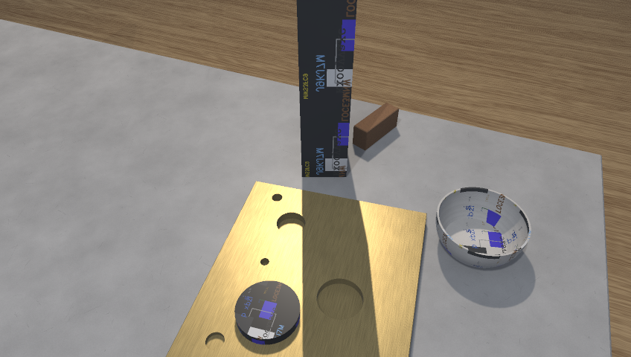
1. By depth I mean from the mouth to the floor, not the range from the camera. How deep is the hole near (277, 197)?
0.010 m
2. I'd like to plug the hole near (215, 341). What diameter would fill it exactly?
0.015 m
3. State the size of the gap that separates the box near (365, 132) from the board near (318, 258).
0.090 m
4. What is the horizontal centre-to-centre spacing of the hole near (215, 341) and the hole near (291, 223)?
0.131 m
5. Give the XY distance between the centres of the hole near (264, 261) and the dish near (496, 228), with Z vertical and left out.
0.198 m
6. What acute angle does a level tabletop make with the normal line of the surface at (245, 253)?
90°
